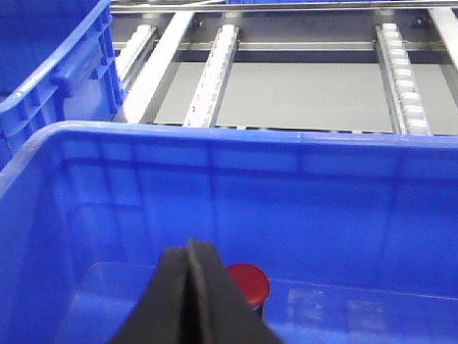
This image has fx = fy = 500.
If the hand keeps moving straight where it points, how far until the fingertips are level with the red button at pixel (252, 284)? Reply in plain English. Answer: About 21.8 cm, forward only.
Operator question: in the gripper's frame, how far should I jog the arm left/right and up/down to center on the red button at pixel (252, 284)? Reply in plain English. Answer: It's 5.1 cm to the right and 15.7 cm down.
